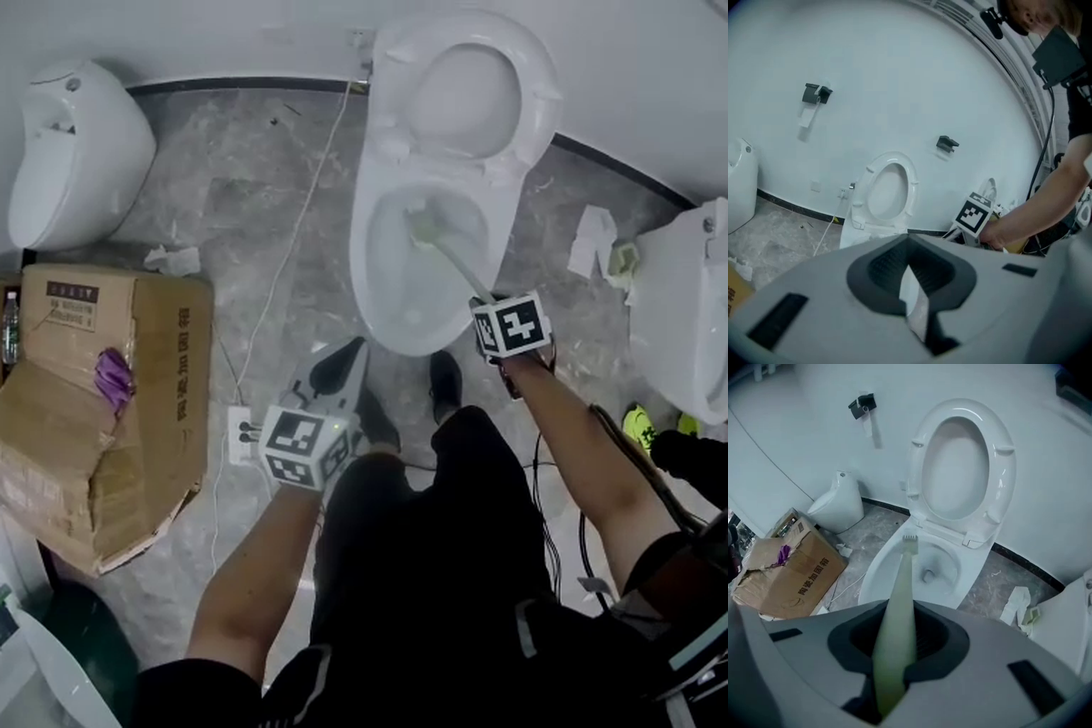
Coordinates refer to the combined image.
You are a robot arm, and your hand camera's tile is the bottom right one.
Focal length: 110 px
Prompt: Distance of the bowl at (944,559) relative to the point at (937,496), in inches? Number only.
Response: 11.4

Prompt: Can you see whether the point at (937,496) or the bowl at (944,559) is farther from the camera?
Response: bowl at (944,559)

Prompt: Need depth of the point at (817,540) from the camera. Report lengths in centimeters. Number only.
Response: 59.1

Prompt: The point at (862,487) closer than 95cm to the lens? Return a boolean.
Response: False

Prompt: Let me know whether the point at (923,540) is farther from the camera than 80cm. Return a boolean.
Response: False

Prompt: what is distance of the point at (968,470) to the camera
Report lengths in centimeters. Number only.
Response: 28.2

